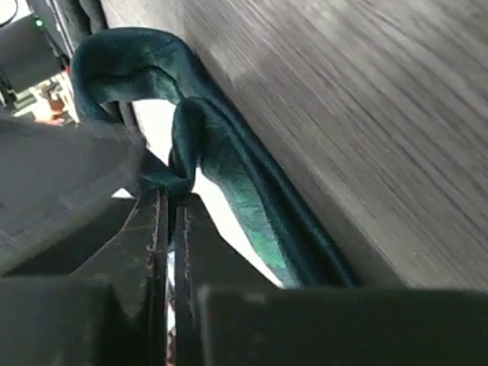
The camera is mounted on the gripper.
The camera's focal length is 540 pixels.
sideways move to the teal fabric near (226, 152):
right 1.4 centimeters
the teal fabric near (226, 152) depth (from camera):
15.6 centimeters
